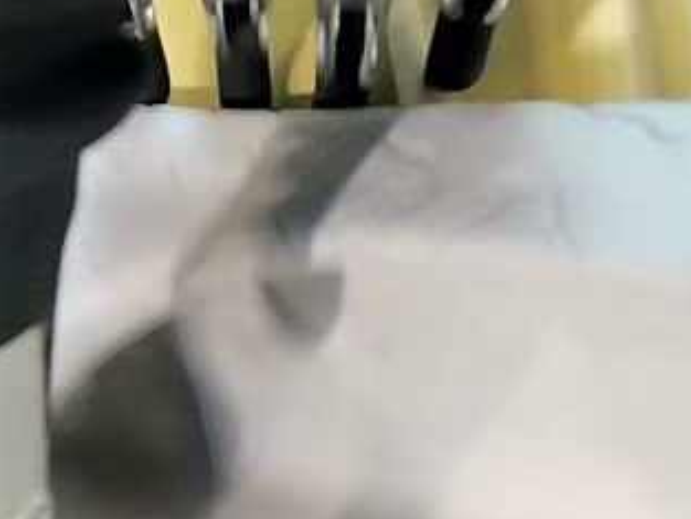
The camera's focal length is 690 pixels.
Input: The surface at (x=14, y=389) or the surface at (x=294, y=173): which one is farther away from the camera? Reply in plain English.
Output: The surface at (x=294, y=173) is further.
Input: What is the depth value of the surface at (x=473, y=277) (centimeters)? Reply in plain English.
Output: It's 10.9 cm away.
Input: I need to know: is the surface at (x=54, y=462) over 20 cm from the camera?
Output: Nope.
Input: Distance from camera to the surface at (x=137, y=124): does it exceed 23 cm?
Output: Nope.
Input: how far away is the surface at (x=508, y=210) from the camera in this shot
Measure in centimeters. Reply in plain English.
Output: Around 10.7 cm.
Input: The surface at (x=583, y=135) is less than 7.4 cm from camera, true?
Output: Nope.
